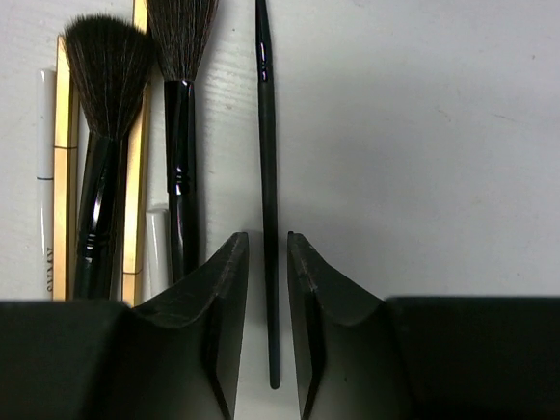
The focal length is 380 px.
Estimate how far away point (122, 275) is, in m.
0.149
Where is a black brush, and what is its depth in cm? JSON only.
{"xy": [110, 54], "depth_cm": 12.1}
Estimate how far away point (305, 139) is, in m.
0.142
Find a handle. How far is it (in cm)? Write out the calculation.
Position in the image: (103, 157)
Edges: (79, 216), (116, 219)
Size in the image = sqrt((116 - 79)^2 + (219 - 216)^2) = 37 px
Physical size ≈ 1.3 cm
Distance from the camera = focal length * physical size / size in the image = 380 * 1.3 / 37 = 13.4 cm
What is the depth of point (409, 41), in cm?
13.6
